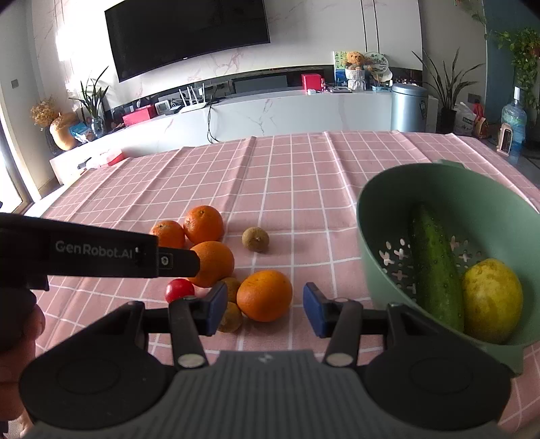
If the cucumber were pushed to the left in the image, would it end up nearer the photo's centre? yes
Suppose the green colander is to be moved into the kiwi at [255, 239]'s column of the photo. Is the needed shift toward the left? yes
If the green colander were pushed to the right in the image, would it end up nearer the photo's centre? no
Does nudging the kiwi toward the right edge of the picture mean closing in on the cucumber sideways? yes
